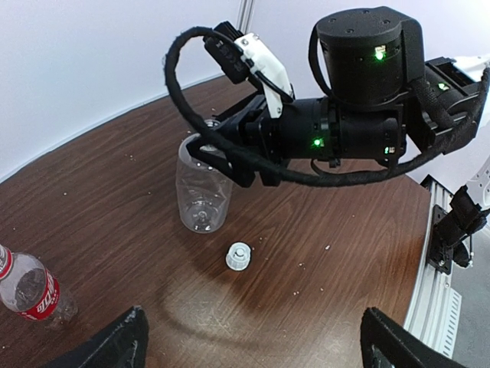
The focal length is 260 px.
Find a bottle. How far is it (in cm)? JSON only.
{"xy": [41, 300], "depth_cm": 17.5}
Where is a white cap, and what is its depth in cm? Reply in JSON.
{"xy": [239, 253], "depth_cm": 33.8}
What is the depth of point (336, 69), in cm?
15.0
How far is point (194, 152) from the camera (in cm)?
26.5
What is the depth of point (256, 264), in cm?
35.8
